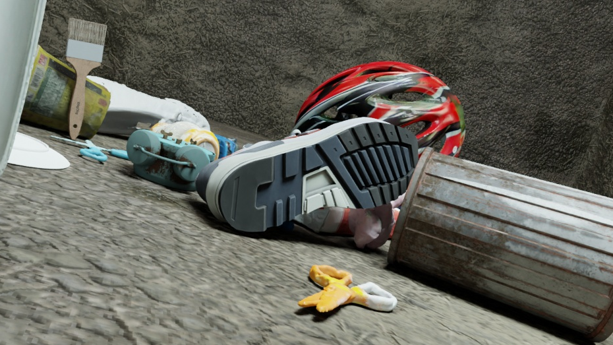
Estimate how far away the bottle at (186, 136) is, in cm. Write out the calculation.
Edge pixels: (153, 125), (219, 154)
Actual span across the view ≈ 9.3 cm
Span in the image = √((219 − 153)² + (154 − 125)²) = 72 px
Focal length ≈ 600 px
Depth = focal length × actual span / span in the image = 600 × 9.3 / 72 = 77.5 cm
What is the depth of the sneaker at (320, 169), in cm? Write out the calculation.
Edge pixels: (200, 197), (417, 149)
Actual span across the view ≈ 22.2 cm
Span in the image = √((417 − 200)² + (197 − 149)²) = 222 px
Depth = focal length × actual span / span in the image = 600 × 22.2 / 222 = 60.0 cm
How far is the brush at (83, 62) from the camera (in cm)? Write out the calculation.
Edge pixels: (89, 21), (71, 139)
Actual span across the view ≈ 14.4 cm
Span in the image = √((89 − 71)² + (139 − 21)²) = 119 px
Depth = focal length × actual span / span in the image = 600 × 14.4 / 119 = 72.6 cm
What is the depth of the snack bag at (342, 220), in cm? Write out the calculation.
Edge pixels: (295, 221), (396, 223)
Actual span across the view ≈ 12.3 cm
Span in the image = √((396 − 295)² + (223 − 221)²) = 101 px
Depth = focal length × actual span / span in the image = 600 × 12.3 / 101 = 73.1 cm
